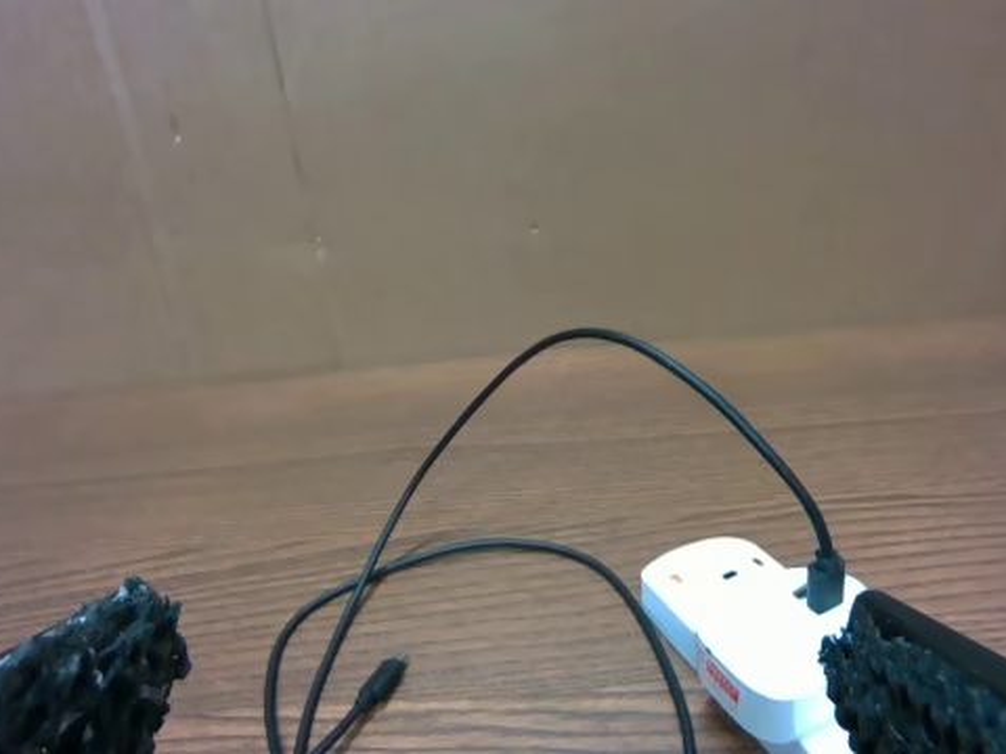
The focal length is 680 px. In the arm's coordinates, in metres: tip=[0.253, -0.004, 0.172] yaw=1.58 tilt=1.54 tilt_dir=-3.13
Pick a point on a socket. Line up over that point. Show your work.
Socket: at (742, 608)
Going straight down, the gripper lands: below the image
Gap right in the image ≈ 0.076 m
Gap up in the image ≈ 0.127 m
Image right, in the arm's axes = (cos(yaw), sin(yaw)) = (cos(1.58), sin(1.58)) = (-0.009, 1.000)
Image up, in the arm's axes = (-sin(yaw), cos(yaw)) = (-1.000, -0.009)
Move = gap right * image right + gap up * image up = 0.076 * (-0.009, 1.000) + 0.127 * (-1.000, -0.009) = (-0.128, 0.075) m
New position = tip + move = (0.253, -0.004) + (-0.128, 0.075) = (0.125, 0.071) m
Length of the move = sqrt((-0.128)^2 + 0.075^2) = 0.148 m
Already lined up (within 0.02 m)? 0.148 >= 0.02, so no
